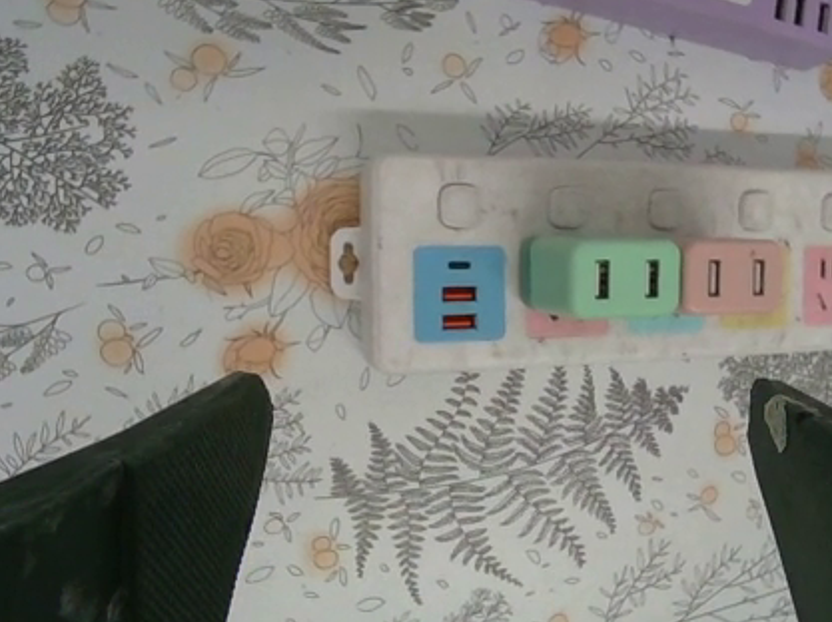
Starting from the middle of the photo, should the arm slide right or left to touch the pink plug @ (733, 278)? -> right
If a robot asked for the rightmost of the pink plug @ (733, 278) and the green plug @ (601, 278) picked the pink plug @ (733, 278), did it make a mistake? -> no
